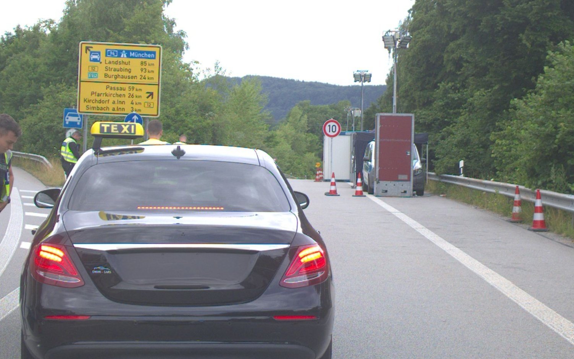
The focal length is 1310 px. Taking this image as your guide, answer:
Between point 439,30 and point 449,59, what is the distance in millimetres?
1429

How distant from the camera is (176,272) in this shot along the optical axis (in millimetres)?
7035

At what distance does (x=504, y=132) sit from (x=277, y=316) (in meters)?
39.1

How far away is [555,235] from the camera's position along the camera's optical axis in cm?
2351

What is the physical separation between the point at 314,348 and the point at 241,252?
0.65 m

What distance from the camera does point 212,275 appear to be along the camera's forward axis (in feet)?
22.8

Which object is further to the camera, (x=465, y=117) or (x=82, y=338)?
(x=465, y=117)

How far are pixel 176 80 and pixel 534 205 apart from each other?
37.5 metres

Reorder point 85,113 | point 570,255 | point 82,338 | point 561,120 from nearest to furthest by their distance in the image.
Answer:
point 82,338 → point 570,255 → point 561,120 → point 85,113

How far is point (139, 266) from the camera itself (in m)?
6.58

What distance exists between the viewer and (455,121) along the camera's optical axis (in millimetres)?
60507

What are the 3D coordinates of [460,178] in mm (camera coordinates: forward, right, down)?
(45513, 6024, -54)

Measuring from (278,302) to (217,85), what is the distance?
65512 millimetres

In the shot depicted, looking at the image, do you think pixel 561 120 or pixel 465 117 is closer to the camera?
pixel 561 120

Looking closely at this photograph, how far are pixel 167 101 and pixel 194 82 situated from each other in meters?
12.3

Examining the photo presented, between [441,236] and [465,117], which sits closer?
[441,236]

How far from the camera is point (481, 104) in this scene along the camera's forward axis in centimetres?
5460

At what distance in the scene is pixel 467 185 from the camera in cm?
4243

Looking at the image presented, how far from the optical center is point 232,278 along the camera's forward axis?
7.07 metres

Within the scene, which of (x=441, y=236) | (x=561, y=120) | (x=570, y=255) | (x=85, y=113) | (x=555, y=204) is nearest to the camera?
(x=570, y=255)

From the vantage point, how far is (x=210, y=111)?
63936 mm

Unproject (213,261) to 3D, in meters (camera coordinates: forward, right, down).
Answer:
(6.97, -0.39, 0.44)

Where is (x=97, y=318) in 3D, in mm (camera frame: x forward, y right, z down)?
(6833, -991, 719)
